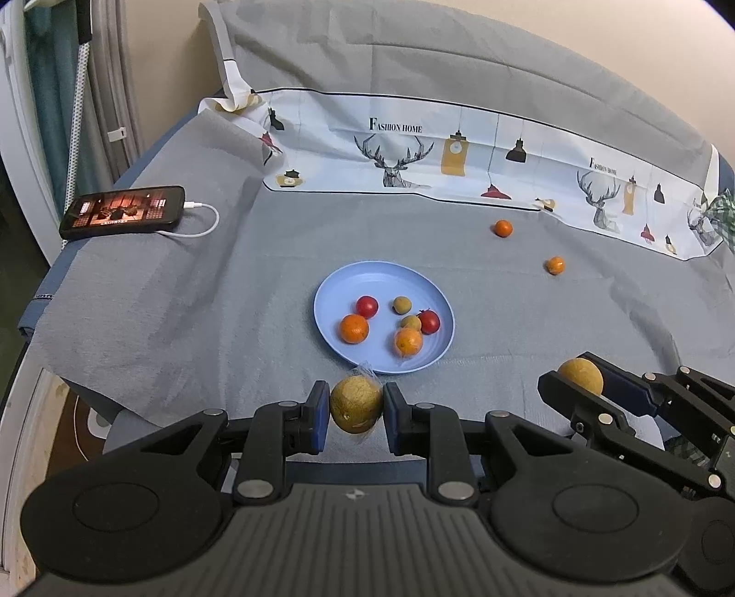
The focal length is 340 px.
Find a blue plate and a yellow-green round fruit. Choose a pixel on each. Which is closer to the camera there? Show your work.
Blue plate: at (426, 285), depth ≈ 50.8 cm
Yellow-green round fruit: at (356, 404), depth ≈ 12.6 cm
Compare the depths: 12.6 < 50.8
Closer to the camera: yellow-green round fruit
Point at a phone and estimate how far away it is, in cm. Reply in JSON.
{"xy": [122, 211], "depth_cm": 31.5}
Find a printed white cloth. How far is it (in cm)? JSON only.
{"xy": [413, 152], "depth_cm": 73.7}
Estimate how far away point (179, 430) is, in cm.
7.8
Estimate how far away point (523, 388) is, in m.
0.43
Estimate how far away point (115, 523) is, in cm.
4.1
